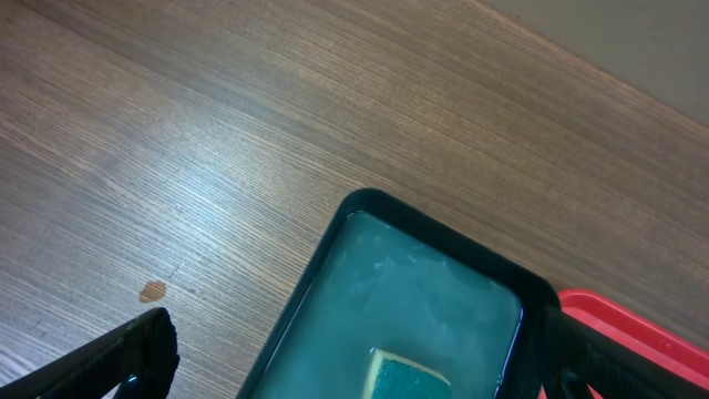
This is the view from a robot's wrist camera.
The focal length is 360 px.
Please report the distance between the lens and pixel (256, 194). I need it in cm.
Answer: 30.4
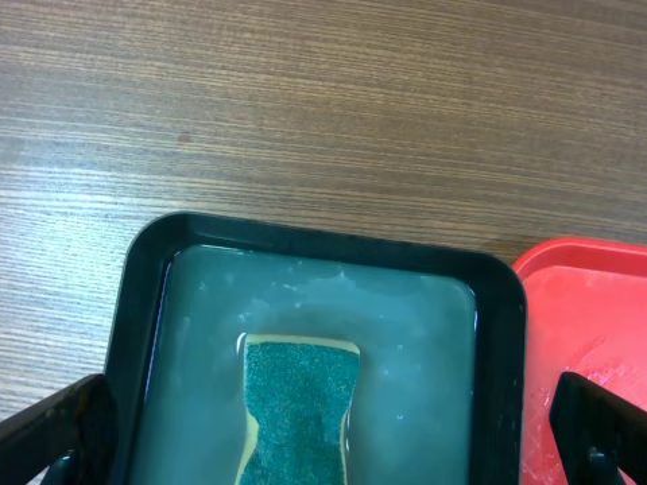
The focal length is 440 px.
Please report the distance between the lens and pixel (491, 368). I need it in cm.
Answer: 22.3
